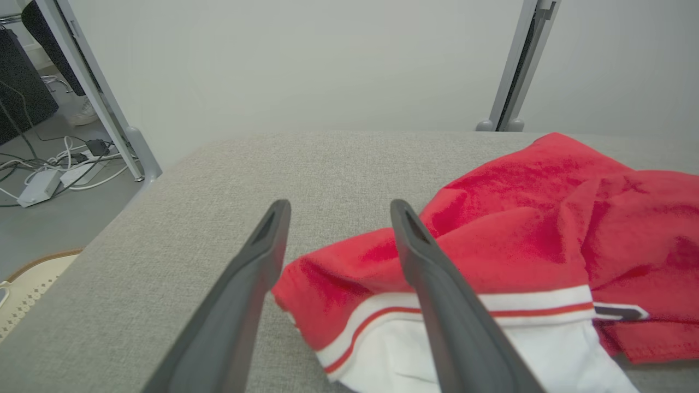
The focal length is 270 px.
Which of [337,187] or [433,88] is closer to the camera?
[337,187]

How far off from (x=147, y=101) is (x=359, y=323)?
0.858 m

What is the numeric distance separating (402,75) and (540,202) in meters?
0.528

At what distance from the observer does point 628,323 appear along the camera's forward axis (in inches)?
5.46

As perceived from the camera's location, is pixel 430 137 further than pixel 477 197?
Yes

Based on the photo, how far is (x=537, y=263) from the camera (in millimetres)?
148

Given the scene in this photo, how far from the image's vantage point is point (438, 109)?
670 millimetres

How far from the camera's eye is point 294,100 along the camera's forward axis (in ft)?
2.217

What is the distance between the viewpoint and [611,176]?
0.556 feet

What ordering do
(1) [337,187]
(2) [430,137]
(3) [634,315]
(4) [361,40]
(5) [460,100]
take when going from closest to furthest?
1. (3) [634,315]
2. (1) [337,187]
3. (2) [430,137]
4. (4) [361,40]
5. (5) [460,100]

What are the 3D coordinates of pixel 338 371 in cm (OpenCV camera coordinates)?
(-0.7, 9.3, 14.6)

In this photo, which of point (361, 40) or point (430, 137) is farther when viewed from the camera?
point (361, 40)

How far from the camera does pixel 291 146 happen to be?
1.241 feet

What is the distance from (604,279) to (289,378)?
0.191 m

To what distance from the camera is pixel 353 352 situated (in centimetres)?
15.0

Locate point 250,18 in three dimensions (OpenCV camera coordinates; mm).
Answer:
(-222, -413, 565)

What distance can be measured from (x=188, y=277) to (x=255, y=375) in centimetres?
9.9

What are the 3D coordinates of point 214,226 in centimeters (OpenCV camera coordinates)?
(-12.9, 1.9, 24.6)

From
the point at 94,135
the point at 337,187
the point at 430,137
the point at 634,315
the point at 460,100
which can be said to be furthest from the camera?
the point at 94,135

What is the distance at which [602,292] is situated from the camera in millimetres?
148

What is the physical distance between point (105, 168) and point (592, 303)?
1.425 m

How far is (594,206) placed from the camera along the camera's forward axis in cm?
16.5

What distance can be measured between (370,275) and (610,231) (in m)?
0.150
